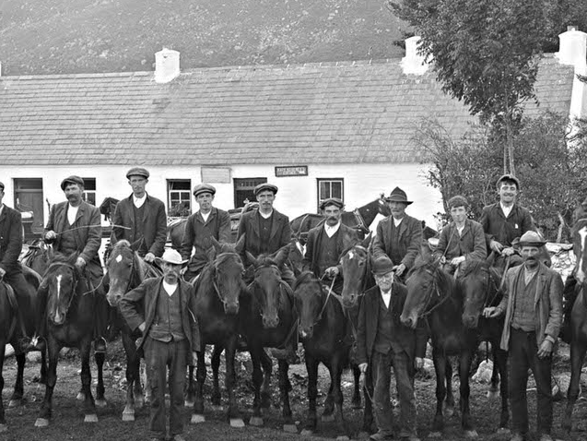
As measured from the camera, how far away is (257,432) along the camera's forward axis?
1162 cm

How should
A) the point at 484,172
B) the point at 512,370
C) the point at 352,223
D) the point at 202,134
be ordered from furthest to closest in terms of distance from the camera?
the point at 202,134, the point at 484,172, the point at 352,223, the point at 512,370

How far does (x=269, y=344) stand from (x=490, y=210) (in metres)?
3.33

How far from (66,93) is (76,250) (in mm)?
22215

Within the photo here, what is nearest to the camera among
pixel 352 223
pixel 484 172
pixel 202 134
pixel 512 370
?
pixel 512 370

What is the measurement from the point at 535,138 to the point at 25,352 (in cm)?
1197

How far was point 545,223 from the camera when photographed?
2102 centimetres

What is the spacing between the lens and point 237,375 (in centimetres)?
1467

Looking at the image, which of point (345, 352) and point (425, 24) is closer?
point (345, 352)

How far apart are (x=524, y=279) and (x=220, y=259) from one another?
339 cm

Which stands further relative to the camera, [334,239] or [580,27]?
[580,27]

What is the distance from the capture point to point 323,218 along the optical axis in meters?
15.4

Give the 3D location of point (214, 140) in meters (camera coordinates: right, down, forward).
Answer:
(-2.39, -2.40, 30.49)

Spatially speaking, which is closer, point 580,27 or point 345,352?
point 345,352

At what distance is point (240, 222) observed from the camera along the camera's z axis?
42.5 feet

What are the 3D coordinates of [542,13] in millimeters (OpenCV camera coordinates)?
(4783, -3977, 19561)

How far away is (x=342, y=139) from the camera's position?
29.2 meters

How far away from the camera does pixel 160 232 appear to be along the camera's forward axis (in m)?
13.3

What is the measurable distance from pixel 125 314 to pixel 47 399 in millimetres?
2215

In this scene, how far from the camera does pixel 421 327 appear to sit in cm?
1133

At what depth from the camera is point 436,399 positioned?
42.5 feet

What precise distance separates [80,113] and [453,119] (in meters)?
12.2

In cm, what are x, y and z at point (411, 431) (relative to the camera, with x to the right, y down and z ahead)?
(130, 232, 1115)
